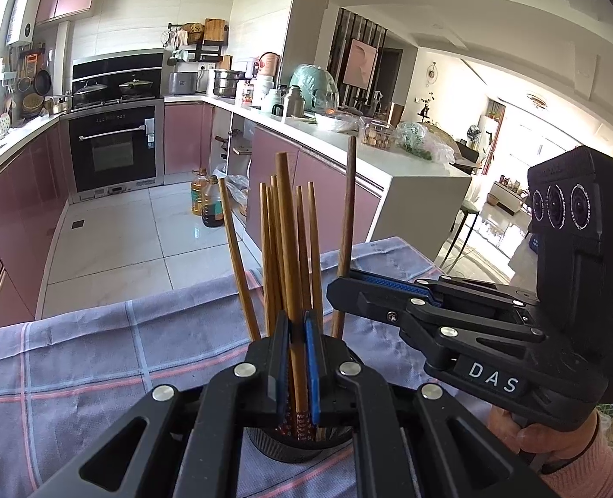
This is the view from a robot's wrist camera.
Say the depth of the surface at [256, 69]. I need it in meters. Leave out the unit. 1.469
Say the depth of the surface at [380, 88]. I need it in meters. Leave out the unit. 3.487
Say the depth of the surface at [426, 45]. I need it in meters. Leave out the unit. 3.086
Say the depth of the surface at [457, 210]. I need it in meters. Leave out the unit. 1.038
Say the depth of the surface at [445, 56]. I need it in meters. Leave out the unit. 3.391
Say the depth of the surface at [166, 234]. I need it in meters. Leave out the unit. 1.556
